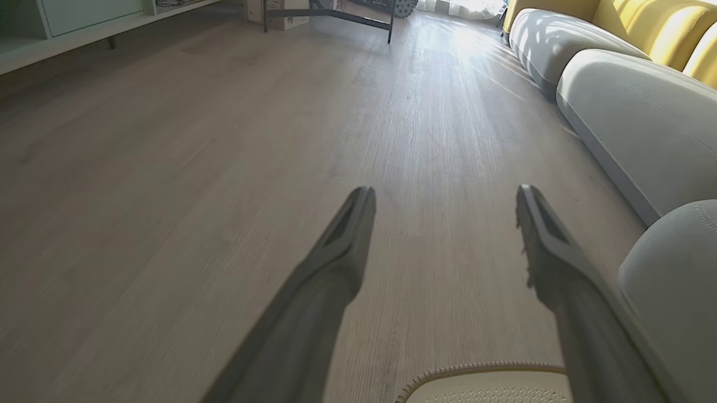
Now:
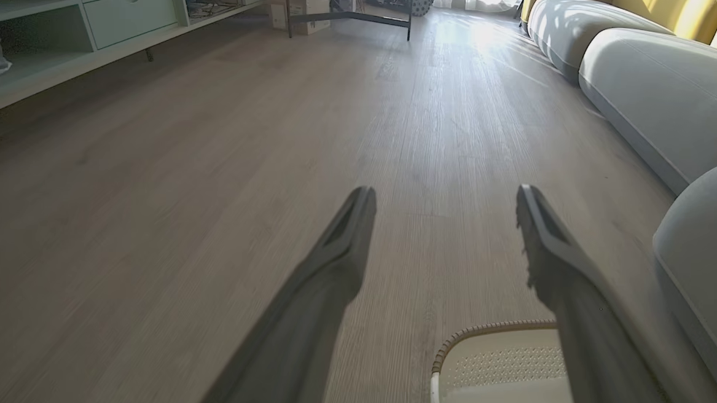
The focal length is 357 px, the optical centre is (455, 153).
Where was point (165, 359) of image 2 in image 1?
[106, 389]
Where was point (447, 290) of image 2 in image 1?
[412, 317]
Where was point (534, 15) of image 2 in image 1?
[516, 27]
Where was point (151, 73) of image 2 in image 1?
[111, 62]
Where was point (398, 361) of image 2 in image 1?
[357, 395]
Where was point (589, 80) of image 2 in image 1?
[565, 98]
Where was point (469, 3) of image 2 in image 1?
[453, 8]
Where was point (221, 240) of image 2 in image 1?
[174, 256]
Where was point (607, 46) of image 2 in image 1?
[585, 67]
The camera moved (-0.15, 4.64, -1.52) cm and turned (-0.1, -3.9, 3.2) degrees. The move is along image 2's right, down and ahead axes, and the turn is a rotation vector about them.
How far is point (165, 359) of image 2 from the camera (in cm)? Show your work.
Match in image 1: (106, 389)
Lens distortion: too large to triangulate
Estimated depth ≈ 51.8 cm
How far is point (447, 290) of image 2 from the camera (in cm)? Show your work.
Match in image 1: (412, 317)
Lens distortion: small
With the camera's turn undone = (412, 317) rotated by (0.1, 3.9, -3.2) degrees = (446, 317)
Parallax in y = 317 - 290 = 27 px
Pixels from centre = 317 - 153 = 164 px
Depth = (focal length · move down - pixels from centre · move ahead) / parallax = (357 · 4.64 - 164 · (-1.52)) / 27 = (1656.48 - (-249.28)) / 27 = 1905.76 / 27 = 70.6 cm
